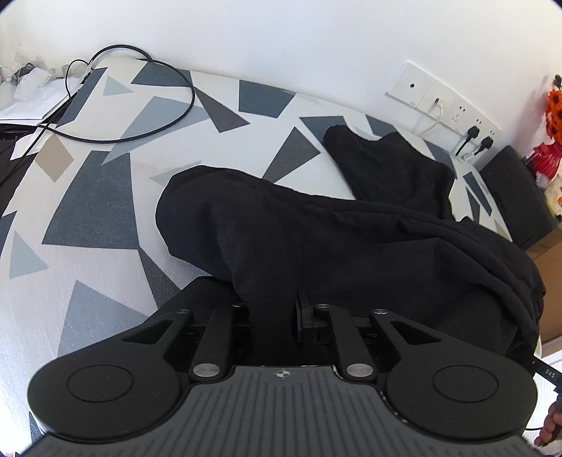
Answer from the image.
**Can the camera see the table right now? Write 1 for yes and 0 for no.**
1

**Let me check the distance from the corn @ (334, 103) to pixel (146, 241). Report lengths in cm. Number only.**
Can't see any corn

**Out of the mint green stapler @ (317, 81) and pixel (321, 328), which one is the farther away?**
Not visible

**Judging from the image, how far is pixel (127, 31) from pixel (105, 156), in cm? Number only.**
28.0

